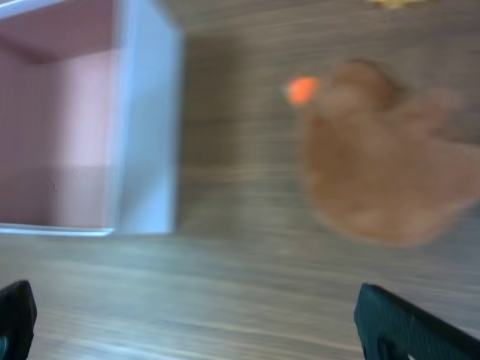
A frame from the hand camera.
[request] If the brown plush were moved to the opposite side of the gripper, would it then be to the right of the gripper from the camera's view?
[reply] No
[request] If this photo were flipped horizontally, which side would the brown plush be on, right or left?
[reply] Left
